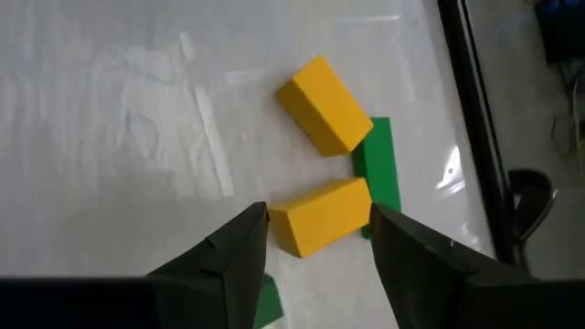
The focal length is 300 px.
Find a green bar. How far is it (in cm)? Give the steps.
Pixel: (379, 174)
Edges: (354, 168), (395, 163)
Span in pixels = sqrt((395 - 354)^2 + (168 - 163)^2) = 41 px
Physical span ≈ 3.1 cm
Depth = focal length * physical span / span in pixels = 300 * 3.1 / 41 = 22.7 cm
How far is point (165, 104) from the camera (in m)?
0.17
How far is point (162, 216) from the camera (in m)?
0.17
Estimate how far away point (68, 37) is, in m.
0.15
